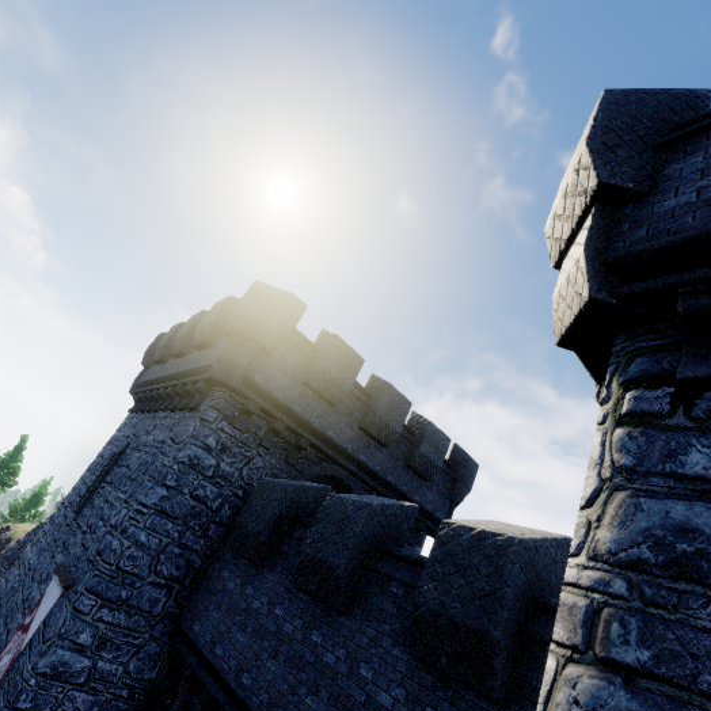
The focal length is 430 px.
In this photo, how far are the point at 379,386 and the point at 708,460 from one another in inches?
472

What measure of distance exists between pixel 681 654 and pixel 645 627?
22 cm

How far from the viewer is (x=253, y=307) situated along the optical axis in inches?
491

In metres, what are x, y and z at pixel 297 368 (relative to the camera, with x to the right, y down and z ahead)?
(-1.74, 0.42, 13.11)

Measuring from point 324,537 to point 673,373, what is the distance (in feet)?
20.6

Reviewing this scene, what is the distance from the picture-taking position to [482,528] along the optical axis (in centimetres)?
588

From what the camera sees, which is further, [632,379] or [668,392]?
[632,379]

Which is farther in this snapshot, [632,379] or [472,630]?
[472,630]

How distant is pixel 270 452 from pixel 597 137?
426 inches

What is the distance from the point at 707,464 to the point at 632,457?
481 mm

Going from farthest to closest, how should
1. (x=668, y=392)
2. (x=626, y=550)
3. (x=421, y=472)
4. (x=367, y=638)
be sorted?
(x=421, y=472)
(x=367, y=638)
(x=668, y=392)
(x=626, y=550)

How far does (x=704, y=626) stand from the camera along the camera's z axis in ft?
8.23

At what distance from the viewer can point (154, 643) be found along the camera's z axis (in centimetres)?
1028

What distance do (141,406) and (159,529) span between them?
8.62 m

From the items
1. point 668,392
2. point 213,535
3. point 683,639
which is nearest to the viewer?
point 683,639

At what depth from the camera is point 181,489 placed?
11090 millimetres

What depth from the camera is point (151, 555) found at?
10.5 m

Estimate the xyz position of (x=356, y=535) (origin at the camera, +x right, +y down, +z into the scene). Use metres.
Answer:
(0.01, 3.14, 7.45)

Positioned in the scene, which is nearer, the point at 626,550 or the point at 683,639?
the point at 683,639

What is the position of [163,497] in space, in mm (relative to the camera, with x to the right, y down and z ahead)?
(-4815, 3580, 10849)

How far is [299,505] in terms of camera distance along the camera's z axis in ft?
33.3

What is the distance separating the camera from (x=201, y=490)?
449 inches

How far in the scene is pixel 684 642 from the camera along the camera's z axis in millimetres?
2524
